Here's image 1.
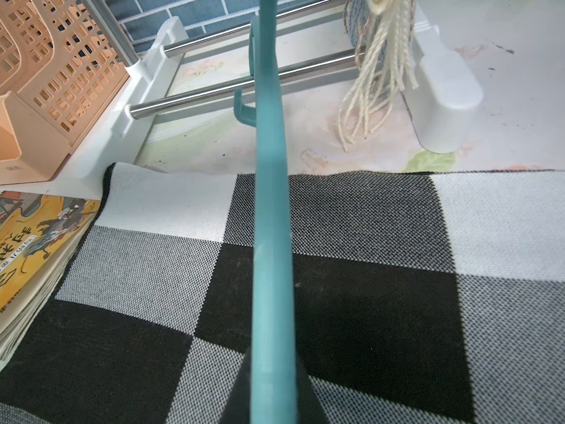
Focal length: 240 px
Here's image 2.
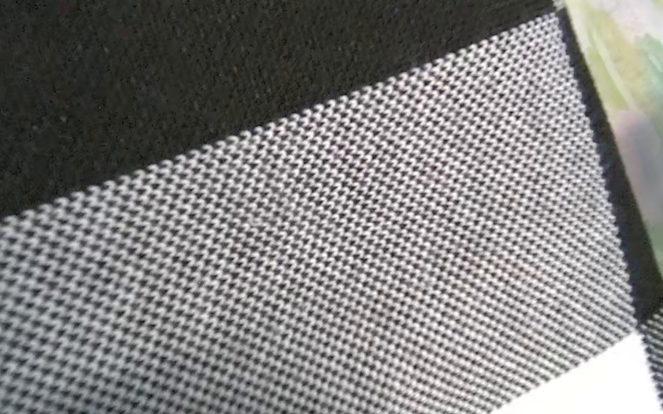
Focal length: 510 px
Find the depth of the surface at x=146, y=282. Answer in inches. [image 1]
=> Close to 7.8 in.
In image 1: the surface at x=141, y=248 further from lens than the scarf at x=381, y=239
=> Yep
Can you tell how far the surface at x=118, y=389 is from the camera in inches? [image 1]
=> Depth: 6.2 in.
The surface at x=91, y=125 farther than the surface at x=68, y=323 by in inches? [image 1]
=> Looks like 7.9 in.
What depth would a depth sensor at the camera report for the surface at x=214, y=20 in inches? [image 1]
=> 20.2 in, roughly.
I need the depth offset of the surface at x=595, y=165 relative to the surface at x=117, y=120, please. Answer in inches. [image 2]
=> 1.7 in behind.
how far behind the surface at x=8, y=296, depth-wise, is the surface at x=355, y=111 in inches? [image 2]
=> by 1.0 in
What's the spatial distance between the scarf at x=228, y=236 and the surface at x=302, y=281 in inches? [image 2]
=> Estimated: 0.6 in.
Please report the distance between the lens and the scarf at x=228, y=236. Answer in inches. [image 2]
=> 3.3 in or so.
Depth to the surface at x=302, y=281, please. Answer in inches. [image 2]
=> About 3.5 in.
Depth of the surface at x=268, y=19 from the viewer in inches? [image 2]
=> I'd say 3.6 in.
